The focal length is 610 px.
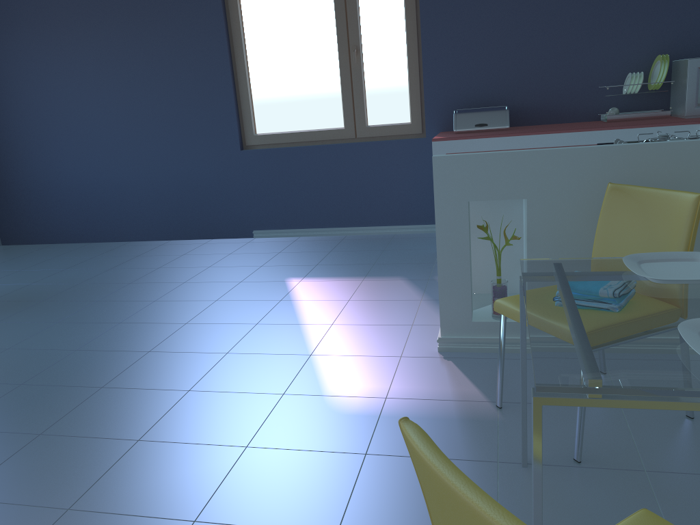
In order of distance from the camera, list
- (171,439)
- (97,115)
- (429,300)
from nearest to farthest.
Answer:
(171,439), (429,300), (97,115)

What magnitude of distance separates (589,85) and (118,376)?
3.47m

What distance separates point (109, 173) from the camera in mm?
5142

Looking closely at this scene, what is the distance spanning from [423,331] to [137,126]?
11.0 ft

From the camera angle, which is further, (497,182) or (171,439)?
(497,182)

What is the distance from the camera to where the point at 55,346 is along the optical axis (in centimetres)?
295

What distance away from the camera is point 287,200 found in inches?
190

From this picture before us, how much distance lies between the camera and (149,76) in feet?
15.8

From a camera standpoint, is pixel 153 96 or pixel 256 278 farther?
pixel 153 96

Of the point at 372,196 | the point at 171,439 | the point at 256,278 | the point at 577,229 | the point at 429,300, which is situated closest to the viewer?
the point at 171,439

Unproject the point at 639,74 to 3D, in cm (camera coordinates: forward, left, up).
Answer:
(386, -184, 119)

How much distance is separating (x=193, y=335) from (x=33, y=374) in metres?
0.70

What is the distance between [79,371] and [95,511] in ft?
3.54

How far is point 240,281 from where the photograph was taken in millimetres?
3766

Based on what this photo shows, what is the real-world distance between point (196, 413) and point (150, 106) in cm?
343

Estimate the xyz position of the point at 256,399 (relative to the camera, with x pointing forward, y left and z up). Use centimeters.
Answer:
(223, 34, -51)

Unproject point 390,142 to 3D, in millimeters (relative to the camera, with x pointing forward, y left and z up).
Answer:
(4523, -303, 895)

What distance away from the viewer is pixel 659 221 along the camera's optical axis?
1.82 meters

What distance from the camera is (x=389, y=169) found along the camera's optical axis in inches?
180

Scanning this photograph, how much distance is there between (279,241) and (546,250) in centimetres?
280

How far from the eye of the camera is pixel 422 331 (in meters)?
2.73

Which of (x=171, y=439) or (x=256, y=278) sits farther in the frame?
(x=256, y=278)

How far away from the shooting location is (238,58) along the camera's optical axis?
183 inches
